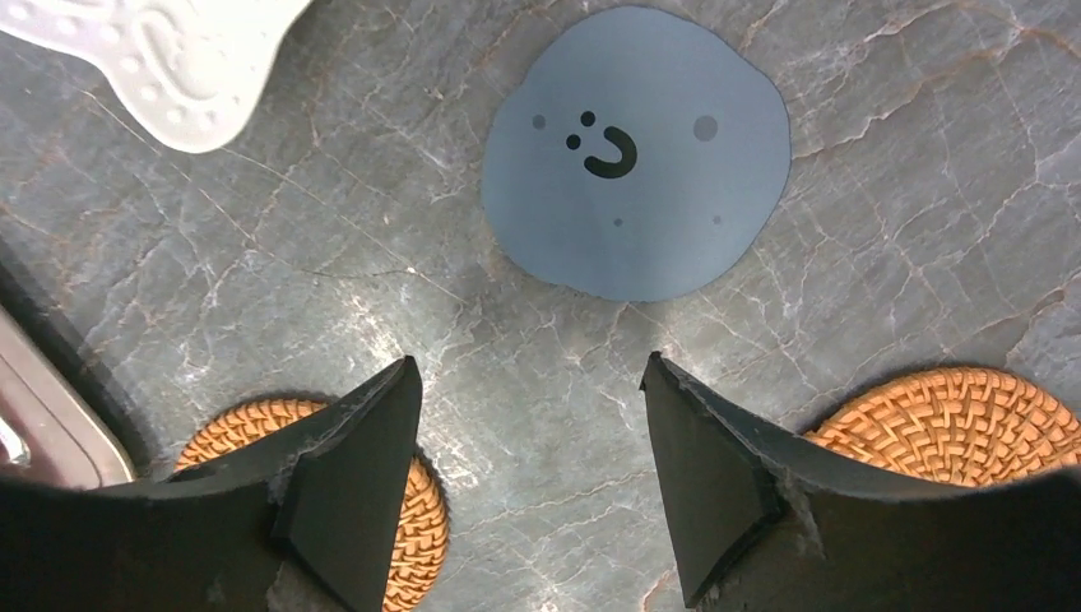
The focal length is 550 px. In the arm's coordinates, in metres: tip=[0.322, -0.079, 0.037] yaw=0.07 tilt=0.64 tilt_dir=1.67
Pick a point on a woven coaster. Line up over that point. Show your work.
Woven coaster: at (959, 426)
Where the gripper would land: (534, 337)
Offset right in the image ≈ 0.138 m
Offset up in the image ≈ -0.028 m
Image right, in the arm's axes = (cos(yaw), sin(yaw)) = (cos(0.07), sin(0.07)) = (0.998, 0.070)
Image up, in the arm's axes = (-sin(yaw), cos(yaw)) = (-0.070, 0.998)
Move = offset right × image right + offset up × image up = 0.138 × (0.998, 0.070) + (-0.028) × (-0.070, 0.998) = (0.140, -0.018) m
Goal = tip + move = (0.322, -0.079) + (0.140, -0.018) = (0.462, -0.097) m
Distance to move = √(0.140² + (-0.018)²) = 0.141 m
Lined up before moving (within 0.02 m)? 0.141 ≥ 0.02, so no
